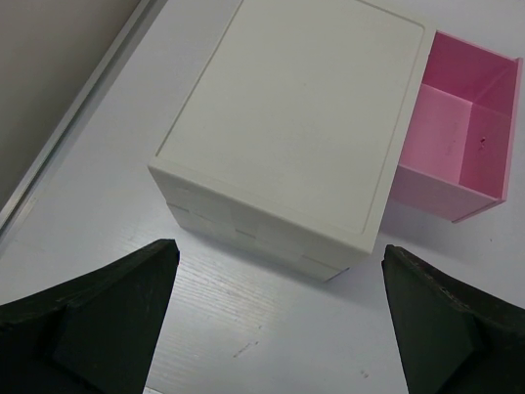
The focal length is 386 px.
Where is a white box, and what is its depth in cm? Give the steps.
Location: (293, 117)
Endpoints: (197, 82), (398, 159)
Size in pixels = √((398 - 197)² + (159 - 82)²) = 215 px
Actual size ≈ 16.2 cm
Distance = focal length · actual size / size in pixels = 386 · 16.2 / 215 = 29.1 cm
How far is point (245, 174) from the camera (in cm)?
27.3
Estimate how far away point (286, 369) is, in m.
0.387
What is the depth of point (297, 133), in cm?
28.8
